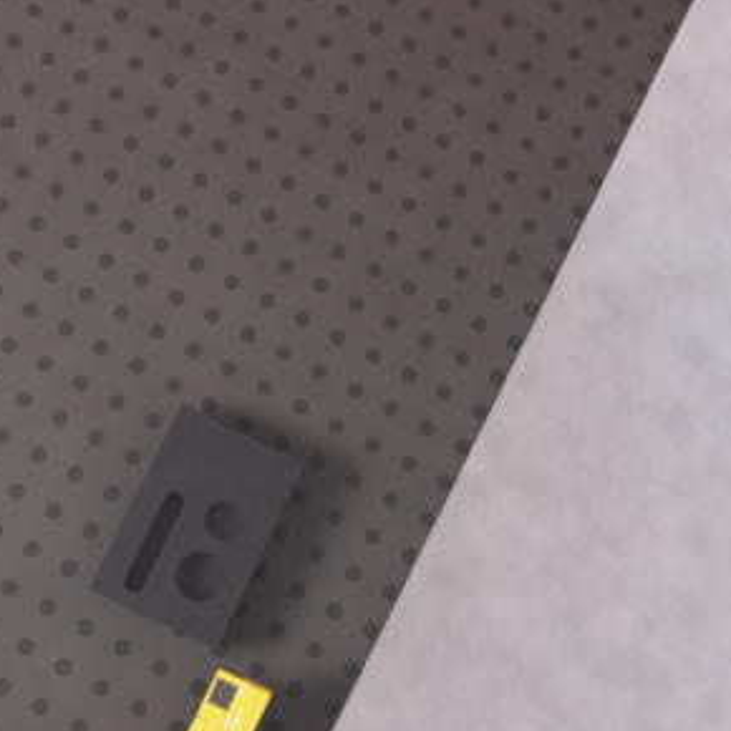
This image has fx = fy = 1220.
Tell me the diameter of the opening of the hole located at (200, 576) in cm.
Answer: 3.6
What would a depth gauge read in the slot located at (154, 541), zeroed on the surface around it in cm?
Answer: 0.9
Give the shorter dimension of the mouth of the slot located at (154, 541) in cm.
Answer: 1.4
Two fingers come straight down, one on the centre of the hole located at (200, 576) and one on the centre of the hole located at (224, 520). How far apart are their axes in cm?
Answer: 4.4
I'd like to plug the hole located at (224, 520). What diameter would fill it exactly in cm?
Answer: 2.9
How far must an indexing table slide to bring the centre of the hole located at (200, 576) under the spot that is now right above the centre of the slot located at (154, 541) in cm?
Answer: 4.3
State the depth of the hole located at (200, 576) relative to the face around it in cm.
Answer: 0.9
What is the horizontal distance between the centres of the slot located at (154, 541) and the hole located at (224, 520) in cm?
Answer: 5.3
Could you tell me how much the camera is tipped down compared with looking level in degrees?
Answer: 76
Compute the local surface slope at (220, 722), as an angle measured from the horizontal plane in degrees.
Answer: 10
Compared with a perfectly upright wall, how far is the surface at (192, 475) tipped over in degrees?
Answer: 90
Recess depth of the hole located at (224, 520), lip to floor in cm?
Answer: 0.7
